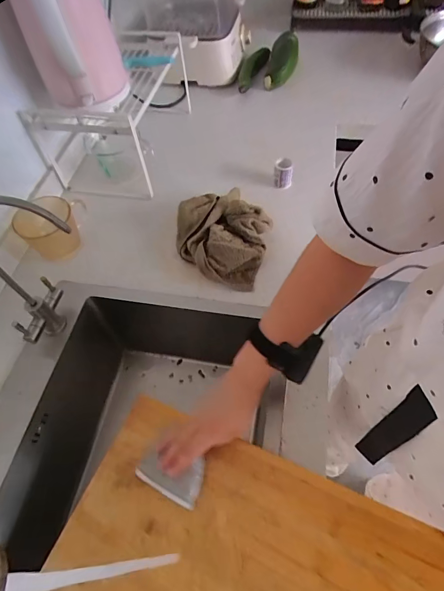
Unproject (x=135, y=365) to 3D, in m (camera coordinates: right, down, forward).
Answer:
(-0.187, 0.152, 0.750)

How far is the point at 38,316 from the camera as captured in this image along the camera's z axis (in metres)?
0.532

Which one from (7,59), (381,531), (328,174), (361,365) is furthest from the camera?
(328,174)

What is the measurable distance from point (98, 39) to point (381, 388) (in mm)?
768

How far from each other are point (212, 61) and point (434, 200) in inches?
33.19

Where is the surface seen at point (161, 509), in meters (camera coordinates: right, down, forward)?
(-0.076, 0.270, 0.435)

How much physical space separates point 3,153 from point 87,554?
2.131ft

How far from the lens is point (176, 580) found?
1.279ft

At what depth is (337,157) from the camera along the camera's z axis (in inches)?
32.89

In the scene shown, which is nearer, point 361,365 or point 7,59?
point 361,365

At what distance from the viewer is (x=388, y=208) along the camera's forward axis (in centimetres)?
25.6

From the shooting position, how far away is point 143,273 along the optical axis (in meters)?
0.643

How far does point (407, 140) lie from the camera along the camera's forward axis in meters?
0.217

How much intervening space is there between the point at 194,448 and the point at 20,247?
47.5 cm

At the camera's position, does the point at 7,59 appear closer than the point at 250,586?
No

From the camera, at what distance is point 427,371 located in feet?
0.892

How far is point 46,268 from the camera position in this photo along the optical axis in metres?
0.655

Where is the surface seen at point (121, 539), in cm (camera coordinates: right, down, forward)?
(-12.3, 30.1, 42.6)

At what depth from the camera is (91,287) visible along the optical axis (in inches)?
24.09

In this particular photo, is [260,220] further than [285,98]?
No

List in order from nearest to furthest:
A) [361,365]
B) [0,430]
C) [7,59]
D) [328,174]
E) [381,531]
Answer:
[381,531], [361,365], [0,430], [7,59], [328,174]

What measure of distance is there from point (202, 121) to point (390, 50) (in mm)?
574

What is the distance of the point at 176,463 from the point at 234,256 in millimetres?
323
